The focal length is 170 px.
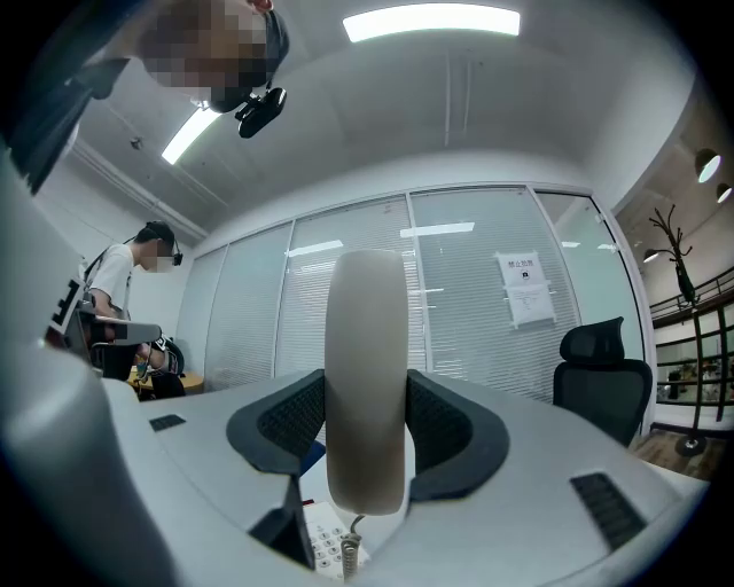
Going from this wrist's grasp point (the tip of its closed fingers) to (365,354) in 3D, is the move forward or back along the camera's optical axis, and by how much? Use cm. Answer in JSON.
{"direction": "back", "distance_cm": 2.0}

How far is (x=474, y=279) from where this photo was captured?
0.974 meters

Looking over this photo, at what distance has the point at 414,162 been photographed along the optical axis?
4.668 feet

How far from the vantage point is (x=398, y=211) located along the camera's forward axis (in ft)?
4.204

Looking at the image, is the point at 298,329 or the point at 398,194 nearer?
the point at 298,329

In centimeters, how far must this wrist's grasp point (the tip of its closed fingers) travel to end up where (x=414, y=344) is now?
92.9

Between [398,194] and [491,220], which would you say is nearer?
[491,220]

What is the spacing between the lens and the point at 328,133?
1.707 m

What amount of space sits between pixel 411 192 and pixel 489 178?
0.727 metres

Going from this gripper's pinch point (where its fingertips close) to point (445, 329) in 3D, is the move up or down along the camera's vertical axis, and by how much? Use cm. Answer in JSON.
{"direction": "down", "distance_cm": 17.3}

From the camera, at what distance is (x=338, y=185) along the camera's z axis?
5.163ft

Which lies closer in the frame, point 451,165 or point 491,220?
point 491,220

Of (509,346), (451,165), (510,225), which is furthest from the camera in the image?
(451,165)

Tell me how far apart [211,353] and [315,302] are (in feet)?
4.485

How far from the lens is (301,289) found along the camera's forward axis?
1288 millimetres

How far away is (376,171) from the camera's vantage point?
4.925ft

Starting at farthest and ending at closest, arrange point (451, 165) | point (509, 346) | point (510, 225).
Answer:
point (451, 165) → point (510, 225) → point (509, 346)

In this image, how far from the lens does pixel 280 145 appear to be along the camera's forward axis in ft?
5.844

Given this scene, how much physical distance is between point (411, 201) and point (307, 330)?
1.263 metres

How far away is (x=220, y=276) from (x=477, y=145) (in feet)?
10.499

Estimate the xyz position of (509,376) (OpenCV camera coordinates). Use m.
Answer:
(0.792, 0.482, 0.748)

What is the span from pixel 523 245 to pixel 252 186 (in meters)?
3.363

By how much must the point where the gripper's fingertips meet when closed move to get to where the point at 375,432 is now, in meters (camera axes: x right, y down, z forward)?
(0.011, 0.026, -0.026)

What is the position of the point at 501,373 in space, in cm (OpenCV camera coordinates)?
(74.4, 46.1, 76.8)

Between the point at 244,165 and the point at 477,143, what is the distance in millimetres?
3108

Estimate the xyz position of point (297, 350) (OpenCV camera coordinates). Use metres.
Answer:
(-0.492, 0.423, 1.138)

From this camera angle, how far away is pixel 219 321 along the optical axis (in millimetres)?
1463
